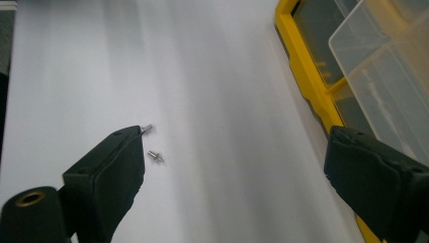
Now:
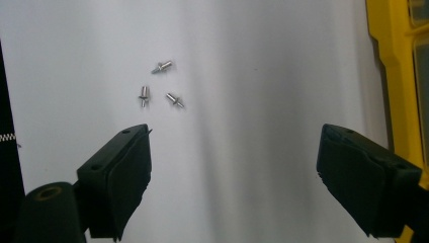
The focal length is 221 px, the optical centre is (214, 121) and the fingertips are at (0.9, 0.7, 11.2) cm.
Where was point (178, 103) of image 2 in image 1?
[158, 158]
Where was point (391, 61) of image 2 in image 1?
[322, 112]
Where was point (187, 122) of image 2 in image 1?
[167, 173]
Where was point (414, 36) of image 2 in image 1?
[331, 94]
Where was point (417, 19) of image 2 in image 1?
[328, 83]
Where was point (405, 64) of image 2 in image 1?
[332, 113]
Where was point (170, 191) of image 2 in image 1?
out of view
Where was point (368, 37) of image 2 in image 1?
[304, 100]
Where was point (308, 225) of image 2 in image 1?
out of view
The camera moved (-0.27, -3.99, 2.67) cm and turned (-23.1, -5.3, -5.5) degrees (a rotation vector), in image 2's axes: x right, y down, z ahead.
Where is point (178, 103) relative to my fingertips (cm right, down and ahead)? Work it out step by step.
Match in image 1: (158, 158)
Lens distortion: small
With the camera's turn undone = (158, 158) rotated by (23.1, 5.3, 5.5) degrees = (180, 63)
Shift in y = 63 - 103 = -40 px
Pixels from centre = 63 - 121 = -58 px
Depth = (focal length * move down - pixels from centre * move ahead) / shift = (221 * (-3.99) - (-58) * 2.67) / (-40) = (-881.79 - (-154.86)) / (-40) = -726.93 / (-40) = 18.2 cm
Right of the camera = (x - centre x) * depth / focal length = (178 - 214) * 18.2 / 221 = -3.0 cm
Down from the camera = (y - centre y) * depth / focal length = (103 - 121) * 18.2 / 221 = -1.5 cm
From the fingertips = (right, down, depth) - fingertips = (-3.0, -1.5, 18.2) - (0.9, 0.7, 11.2) = (-3.9, -2.2, 7.0) cm
Is that point where the fingertips would close? no
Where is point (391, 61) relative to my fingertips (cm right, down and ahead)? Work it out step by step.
Match in image 1: (322, 112)
Lens distortion: small
With the camera's turn undone = (322, 112) rotated by (23.1, 5.3, 5.5) degrees = (366, 27)
Shift in y = 27 - 61 = -34 px
Pixels from centre = 27 - 121 = -94 px
Depth = (focal length * move down - pixels from centre * move ahead) / shift = (221 * (-3.99) - (-94) * 2.67) / (-34) = (-881.79 - (-250.98)) / (-34) = -630.81 / (-34) = 18.6 cm
Right of the camera: about 15.1 cm
Down from the camera: about -5.1 cm
From the fingertips = (right, down, depth) - fingertips = (15.1, -5.1, 18.6) - (0.9, 0.7, 11.2) = (14.2, -5.8, 7.4) cm
Is that point where the fingertips would close? no
